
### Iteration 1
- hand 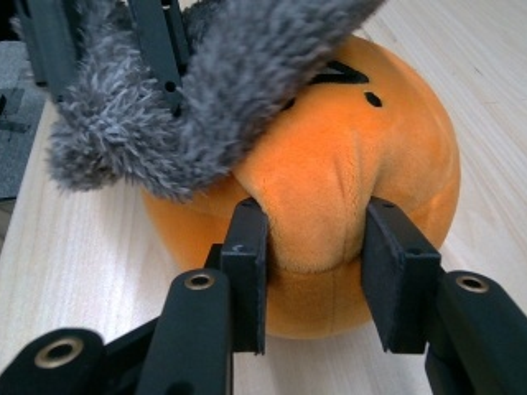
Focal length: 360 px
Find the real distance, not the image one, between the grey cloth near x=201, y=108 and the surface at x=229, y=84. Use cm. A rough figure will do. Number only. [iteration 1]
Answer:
1

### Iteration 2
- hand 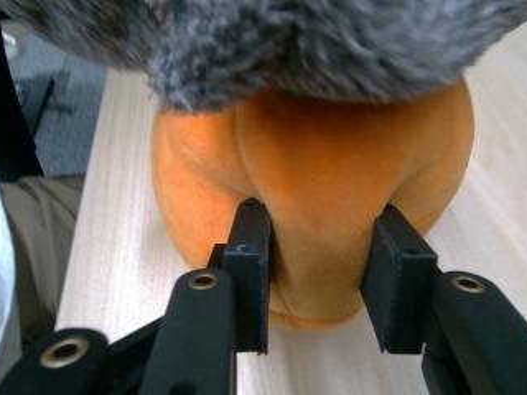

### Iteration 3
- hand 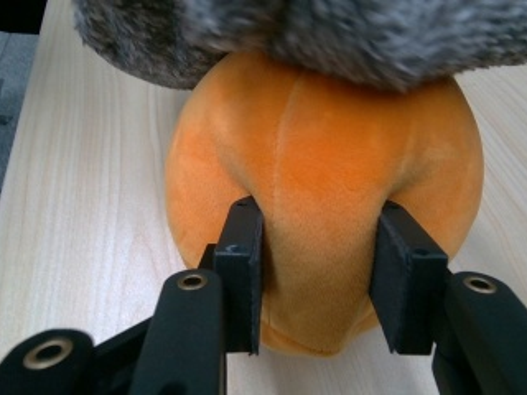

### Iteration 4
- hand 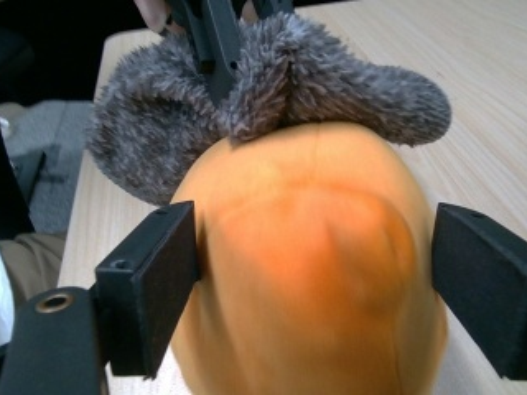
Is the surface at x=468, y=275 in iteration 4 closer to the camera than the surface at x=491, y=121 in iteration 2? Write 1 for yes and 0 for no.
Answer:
1

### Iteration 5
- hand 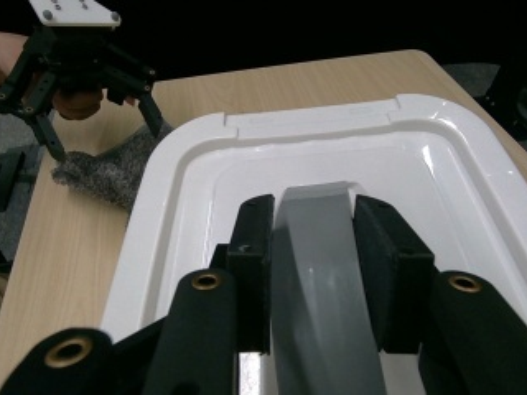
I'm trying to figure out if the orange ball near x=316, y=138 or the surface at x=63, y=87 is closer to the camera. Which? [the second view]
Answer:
orange ball near x=316, y=138
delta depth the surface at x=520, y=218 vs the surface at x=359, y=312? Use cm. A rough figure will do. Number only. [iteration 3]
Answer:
11

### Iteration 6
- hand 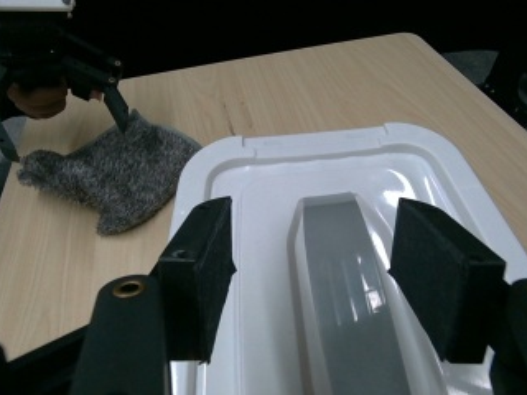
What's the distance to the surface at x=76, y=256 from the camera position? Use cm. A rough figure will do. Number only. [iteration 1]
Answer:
17
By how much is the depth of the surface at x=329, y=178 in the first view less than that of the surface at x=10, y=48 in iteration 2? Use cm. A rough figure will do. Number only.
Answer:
130
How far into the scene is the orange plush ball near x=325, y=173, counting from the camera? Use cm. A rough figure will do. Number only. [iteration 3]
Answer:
8
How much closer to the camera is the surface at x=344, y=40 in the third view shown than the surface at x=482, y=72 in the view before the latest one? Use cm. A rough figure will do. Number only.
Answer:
148
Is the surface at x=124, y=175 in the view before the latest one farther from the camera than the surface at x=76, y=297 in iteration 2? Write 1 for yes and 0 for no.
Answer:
1
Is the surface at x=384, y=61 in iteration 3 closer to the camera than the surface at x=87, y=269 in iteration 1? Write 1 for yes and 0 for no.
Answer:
1
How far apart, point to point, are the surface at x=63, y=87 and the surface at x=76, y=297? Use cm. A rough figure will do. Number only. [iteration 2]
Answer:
135
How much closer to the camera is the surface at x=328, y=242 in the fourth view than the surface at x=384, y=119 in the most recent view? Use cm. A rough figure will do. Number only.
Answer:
37
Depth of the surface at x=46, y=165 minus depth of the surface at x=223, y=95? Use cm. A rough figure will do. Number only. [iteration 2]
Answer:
101
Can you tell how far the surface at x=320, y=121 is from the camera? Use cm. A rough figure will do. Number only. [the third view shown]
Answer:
8
